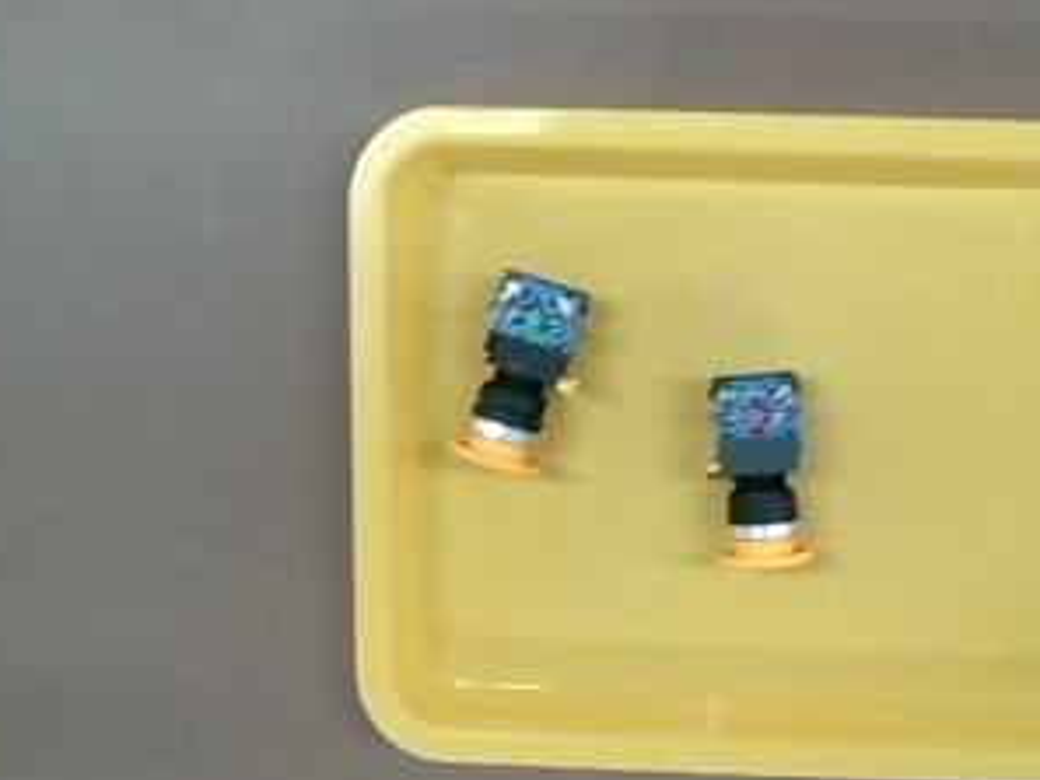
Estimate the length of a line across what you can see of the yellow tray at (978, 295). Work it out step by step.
True size ≈ 26.5 cm
Opposite edges: (763, 775), (785, 118)
Apparent size = sqrt((785 - 763)^2 + (775 - 118)^2) = 657 px
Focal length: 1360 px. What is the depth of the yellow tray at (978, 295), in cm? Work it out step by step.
Depth = focal length * true size / apparent size = 1360 * 26.5 / 657 = 54.9 cm
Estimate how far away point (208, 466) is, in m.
0.577
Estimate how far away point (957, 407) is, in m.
0.559
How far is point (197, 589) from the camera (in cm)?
58.7
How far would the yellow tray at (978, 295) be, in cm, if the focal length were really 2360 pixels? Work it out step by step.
Depth = focal length * true size / apparent size = 2360 * 26.5 / 657 = 95.2 cm
